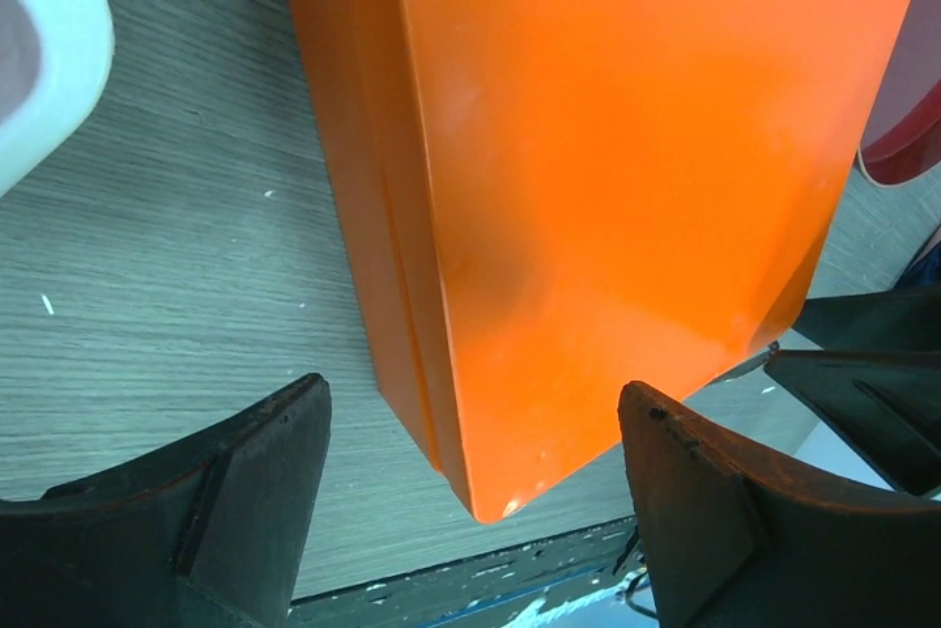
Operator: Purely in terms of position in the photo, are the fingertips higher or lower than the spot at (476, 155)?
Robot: lower
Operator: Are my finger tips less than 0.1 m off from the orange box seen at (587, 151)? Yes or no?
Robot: yes
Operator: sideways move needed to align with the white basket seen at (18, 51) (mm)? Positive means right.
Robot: -59
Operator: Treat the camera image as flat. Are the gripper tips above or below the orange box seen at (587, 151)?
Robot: below
